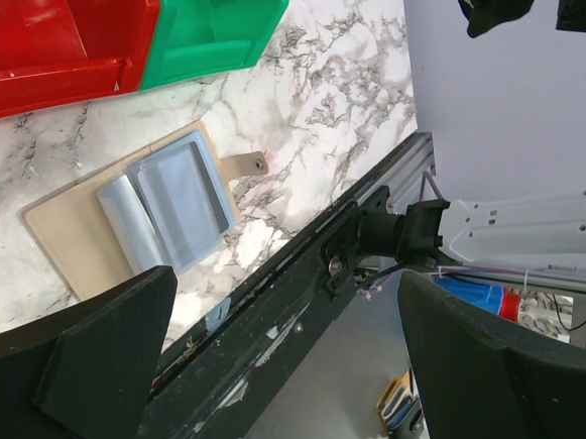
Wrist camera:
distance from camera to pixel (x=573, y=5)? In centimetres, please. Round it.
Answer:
14 cm.
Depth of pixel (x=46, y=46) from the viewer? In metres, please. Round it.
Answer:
0.25 m.
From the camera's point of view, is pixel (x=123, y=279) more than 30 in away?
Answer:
No.
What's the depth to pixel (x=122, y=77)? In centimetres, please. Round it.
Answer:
25 cm.
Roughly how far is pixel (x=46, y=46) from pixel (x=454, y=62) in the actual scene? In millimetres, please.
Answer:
631 mm.
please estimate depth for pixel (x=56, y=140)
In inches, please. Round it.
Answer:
10 in.
